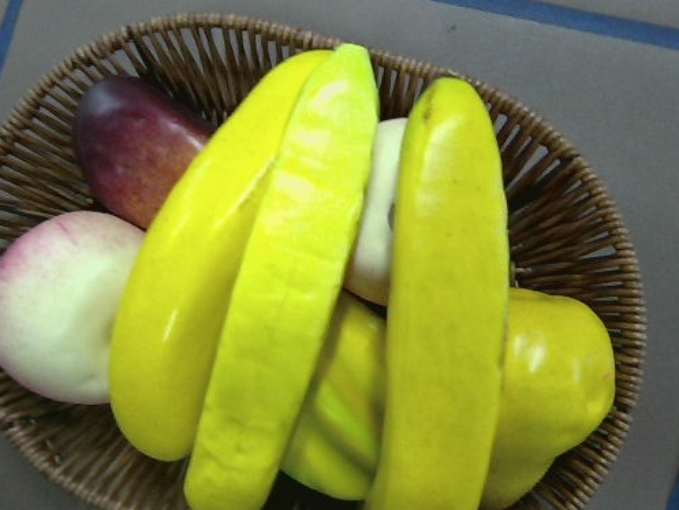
Depth to the surface at (551,293), please.
Depth: 28.5 cm.
Depth to the surface at (428,17), please.
Depth: 31.9 cm.
Depth to the surface at (198,280), please.
Depth: 22.1 cm.
Depth to the surface at (2,200), please.
Depth: 31.0 cm.
Depth to the surface at (273,432), please.
Depth: 20.8 cm.
Depth to the surface at (238,250), please.
Depth: 22.3 cm.
